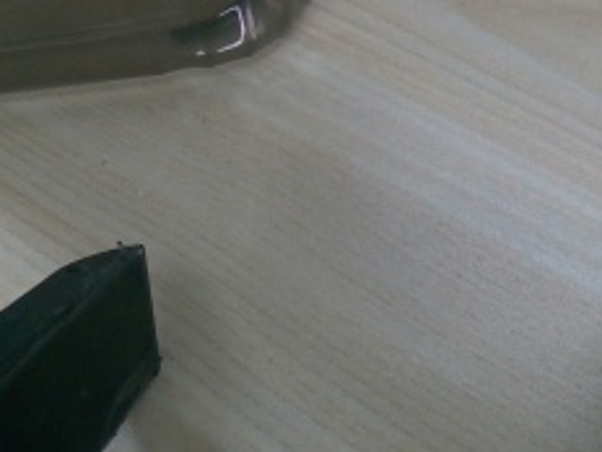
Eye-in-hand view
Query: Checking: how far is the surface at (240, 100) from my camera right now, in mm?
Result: 127 millimetres
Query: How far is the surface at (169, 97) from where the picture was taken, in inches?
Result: 5.1 inches
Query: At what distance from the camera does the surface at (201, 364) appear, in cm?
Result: 10.1 centimetres
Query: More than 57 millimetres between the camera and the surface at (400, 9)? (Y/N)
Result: Y
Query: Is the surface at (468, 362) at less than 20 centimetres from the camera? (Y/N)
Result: Y
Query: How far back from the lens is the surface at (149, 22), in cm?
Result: 13.6 centimetres
